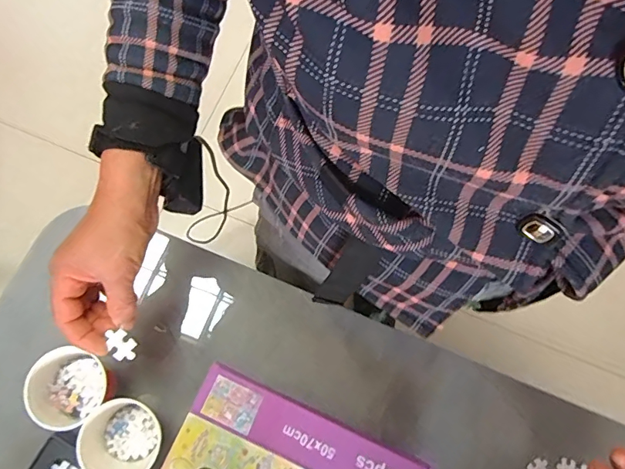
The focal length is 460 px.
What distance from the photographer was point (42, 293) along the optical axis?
0.514 metres

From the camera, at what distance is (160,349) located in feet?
1.711

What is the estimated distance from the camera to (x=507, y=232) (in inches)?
10.61

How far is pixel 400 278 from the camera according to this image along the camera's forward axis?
384 mm

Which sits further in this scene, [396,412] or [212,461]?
[396,412]

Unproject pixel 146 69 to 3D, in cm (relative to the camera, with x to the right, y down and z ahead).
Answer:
(-12.8, -12.7, 34.2)

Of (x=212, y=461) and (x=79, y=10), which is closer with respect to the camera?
(x=212, y=461)

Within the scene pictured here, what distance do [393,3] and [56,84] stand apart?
1698mm

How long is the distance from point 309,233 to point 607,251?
0.722 ft

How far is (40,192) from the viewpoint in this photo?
122.0 centimetres

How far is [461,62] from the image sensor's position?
7.17 inches

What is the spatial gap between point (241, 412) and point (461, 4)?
0.432m

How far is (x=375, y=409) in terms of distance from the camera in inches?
21.69

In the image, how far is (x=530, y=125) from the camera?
193 millimetres

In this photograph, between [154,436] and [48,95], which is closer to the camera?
[154,436]

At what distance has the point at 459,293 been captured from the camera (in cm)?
38.1

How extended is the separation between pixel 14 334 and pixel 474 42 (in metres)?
0.535

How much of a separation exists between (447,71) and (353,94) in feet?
0.128

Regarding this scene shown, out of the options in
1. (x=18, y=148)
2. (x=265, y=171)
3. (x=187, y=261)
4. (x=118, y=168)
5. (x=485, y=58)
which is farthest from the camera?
(x=18, y=148)

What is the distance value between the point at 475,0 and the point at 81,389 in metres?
0.471

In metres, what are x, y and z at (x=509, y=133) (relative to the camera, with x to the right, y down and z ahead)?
(0.084, -0.043, 0.200)

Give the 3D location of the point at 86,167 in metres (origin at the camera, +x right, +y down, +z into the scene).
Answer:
(-0.654, -0.194, 1.283)

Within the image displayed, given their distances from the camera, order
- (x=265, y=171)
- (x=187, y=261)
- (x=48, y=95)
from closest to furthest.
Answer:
1. (x=265, y=171)
2. (x=187, y=261)
3. (x=48, y=95)
